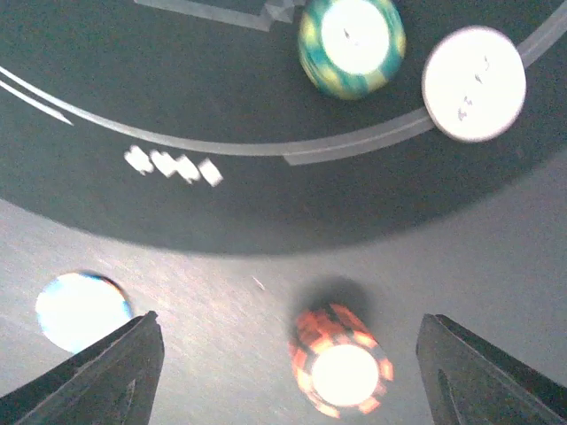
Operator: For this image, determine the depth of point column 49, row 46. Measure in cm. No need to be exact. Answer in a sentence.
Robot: Its depth is about 15 cm.
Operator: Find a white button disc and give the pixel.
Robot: column 474, row 84
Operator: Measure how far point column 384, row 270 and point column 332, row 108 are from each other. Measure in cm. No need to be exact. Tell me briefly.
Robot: Somewhere around 8 cm.
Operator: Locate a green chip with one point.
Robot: column 351, row 45
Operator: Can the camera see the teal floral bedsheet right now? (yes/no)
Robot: no
